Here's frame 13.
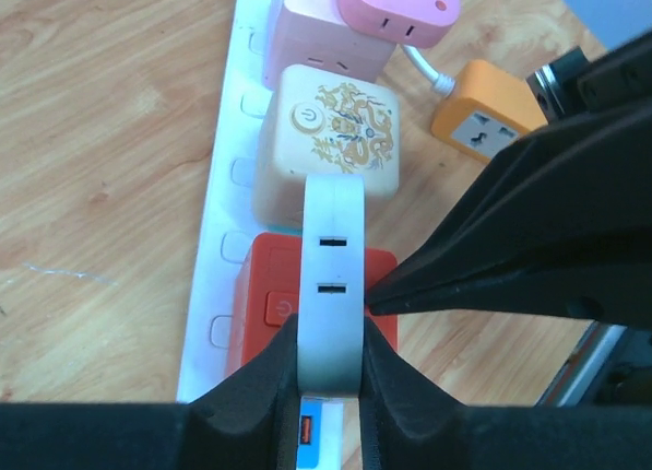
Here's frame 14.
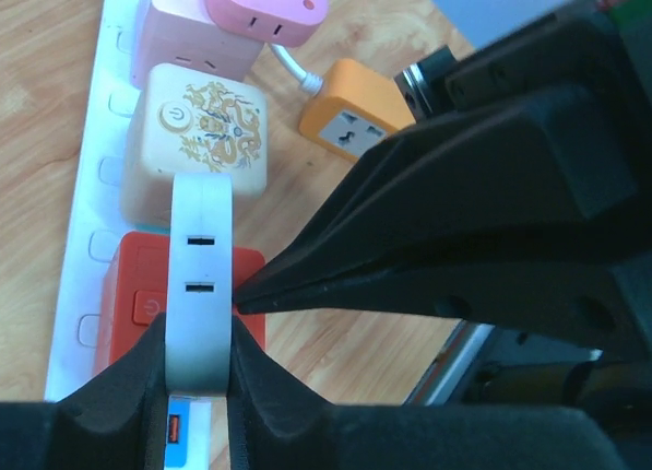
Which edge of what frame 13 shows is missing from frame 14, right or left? Left.
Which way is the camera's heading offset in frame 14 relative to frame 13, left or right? Right.
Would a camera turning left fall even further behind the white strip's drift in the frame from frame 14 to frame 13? Yes.
